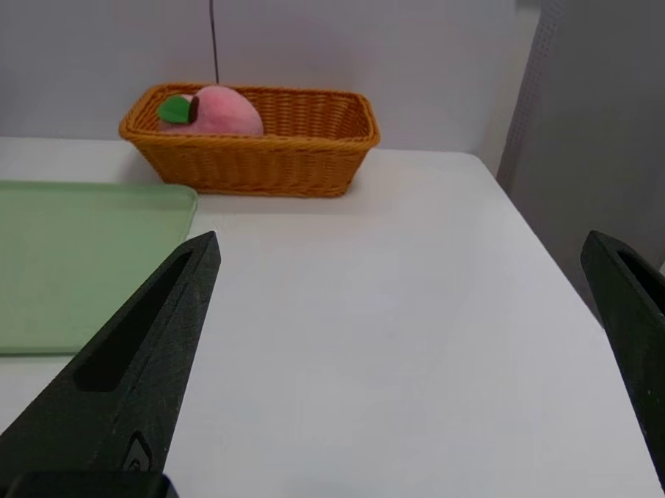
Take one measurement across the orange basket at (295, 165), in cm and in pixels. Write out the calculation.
Actual span: about 27.1 cm
Edges: (120, 134), (374, 146)
Span in pixels = sqrt((374 - 120)^2 + (146 - 134)^2) = 254 px
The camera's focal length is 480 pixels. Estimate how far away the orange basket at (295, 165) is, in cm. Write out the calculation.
Distance = focal length * actual span / span in pixels = 480 * 27.1 / 254 = 51.2 cm
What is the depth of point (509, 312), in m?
0.452
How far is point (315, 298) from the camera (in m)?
0.444
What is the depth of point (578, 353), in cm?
41.3
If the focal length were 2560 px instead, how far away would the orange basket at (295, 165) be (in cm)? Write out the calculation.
Distance = focal length * actual span / span in pixels = 2560 * 27.1 / 254 = 273.1 cm
